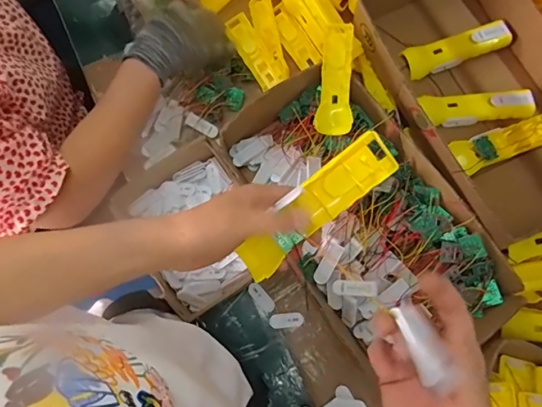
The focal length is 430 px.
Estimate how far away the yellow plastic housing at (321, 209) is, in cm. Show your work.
Edge pixels: (244, 263), (385, 145)
True span: about 16.0 cm
Apparent span = sqrt((385 - 244)^2 + (263 - 145)^2) = 184 px
Distance from the camera = focal length * true span / apparent span = 430 * 16.0 / 184 = 37.4 cm
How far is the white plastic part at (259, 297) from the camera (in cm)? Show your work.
Edge pixels: (249, 284), (272, 312)
True span: about 5.3 cm
Apparent span = sqrt((272 - 249)^2 + (312 - 284)^2) = 36 px
Distance from the camera = focal length * true span / apparent span = 430 * 5.3 / 36 = 63.3 cm
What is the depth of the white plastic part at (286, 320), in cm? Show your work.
Edge pixels: (268, 322), (304, 319)
True span: about 5.3 cm
Apparent span = sqrt((304 - 268)^2 + (322 - 319)^2) = 36 px
Distance from the camera = focal length * true span / apparent span = 430 * 5.3 / 36 = 63.3 cm
